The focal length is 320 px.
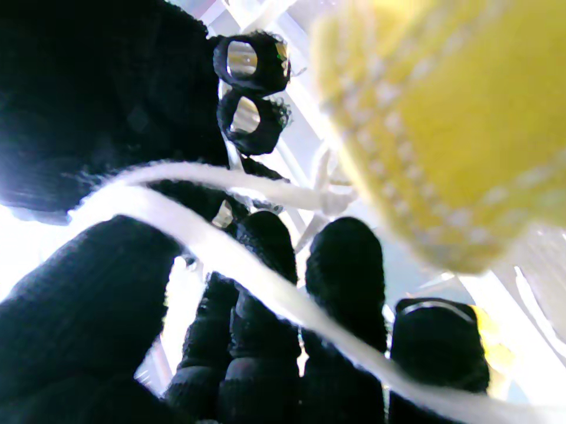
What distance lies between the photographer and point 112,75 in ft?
0.380

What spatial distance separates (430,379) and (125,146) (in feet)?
0.411

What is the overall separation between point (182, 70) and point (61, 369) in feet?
0.378

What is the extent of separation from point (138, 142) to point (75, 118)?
0.076 feet

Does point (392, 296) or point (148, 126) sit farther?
point (392, 296)

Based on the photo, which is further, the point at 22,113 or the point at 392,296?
the point at 392,296

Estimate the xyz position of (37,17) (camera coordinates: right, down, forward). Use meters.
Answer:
(-0.077, -0.061, 0.100)

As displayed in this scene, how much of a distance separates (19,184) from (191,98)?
0.070m

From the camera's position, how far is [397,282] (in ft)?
1.436

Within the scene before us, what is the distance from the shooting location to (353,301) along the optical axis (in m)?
0.079

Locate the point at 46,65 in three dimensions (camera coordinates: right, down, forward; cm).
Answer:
(-7.6, -4.7, 10.2)

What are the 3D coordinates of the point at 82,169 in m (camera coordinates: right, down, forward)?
(-0.074, -0.016, 0.116)

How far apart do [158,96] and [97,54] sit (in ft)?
0.079

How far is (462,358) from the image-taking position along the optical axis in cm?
6.8

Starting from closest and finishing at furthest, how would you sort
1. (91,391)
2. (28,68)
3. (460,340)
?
(91,391)
(460,340)
(28,68)

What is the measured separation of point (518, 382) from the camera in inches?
13.73

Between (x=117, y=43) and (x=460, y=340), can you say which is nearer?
(x=460, y=340)

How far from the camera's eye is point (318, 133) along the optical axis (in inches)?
22.10

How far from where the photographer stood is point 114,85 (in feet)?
0.385

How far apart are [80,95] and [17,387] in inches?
3.89

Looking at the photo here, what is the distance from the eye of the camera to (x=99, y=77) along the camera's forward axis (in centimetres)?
11.4

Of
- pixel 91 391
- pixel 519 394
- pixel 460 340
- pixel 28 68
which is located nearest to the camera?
pixel 91 391

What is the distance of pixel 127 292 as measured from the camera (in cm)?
6.0
